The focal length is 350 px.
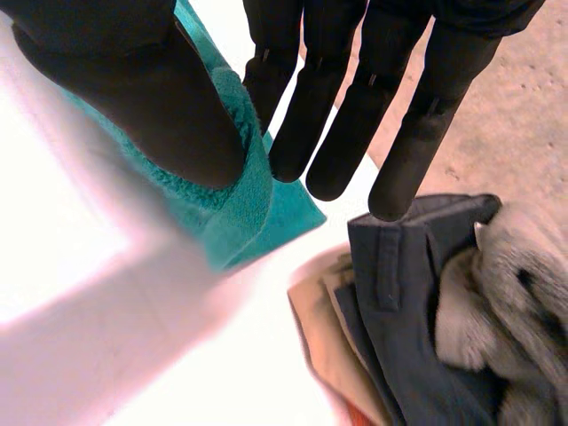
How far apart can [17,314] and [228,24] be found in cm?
50.1

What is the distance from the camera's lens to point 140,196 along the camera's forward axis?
0.283m

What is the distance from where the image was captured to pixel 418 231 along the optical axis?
0.238 m

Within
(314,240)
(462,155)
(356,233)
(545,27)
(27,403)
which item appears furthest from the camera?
(462,155)

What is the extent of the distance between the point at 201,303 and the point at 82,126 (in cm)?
17.0

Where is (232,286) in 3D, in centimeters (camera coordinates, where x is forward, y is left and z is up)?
(30.0, 4.1, -6.5)

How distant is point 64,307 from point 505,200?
64.0 centimetres

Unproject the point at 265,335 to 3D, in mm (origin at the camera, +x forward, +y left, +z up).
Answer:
(298, 13, -107)

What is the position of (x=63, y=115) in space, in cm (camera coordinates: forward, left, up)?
(27.1, 17.0, 7.4)

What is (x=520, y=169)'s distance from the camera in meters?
0.564

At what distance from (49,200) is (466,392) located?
1.005 ft

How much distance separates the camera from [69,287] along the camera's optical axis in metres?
0.215

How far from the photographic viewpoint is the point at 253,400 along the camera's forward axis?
0.855 feet

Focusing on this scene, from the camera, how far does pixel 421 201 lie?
14.25 inches

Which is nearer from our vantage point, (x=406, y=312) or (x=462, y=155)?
(x=406, y=312)

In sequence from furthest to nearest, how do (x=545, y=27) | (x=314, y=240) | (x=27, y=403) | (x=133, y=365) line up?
(x=545, y=27) > (x=314, y=240) > (x=133, y=365) > (x=27, y=403)

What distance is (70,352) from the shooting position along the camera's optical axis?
0.652ft

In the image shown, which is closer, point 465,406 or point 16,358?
point 16,358

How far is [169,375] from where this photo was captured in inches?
9.04

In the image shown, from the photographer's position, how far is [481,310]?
9.27 inches

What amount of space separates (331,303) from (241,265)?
0.088 metres

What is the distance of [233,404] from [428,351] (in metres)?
0.141

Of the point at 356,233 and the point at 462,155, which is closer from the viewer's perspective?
the point at 356,233
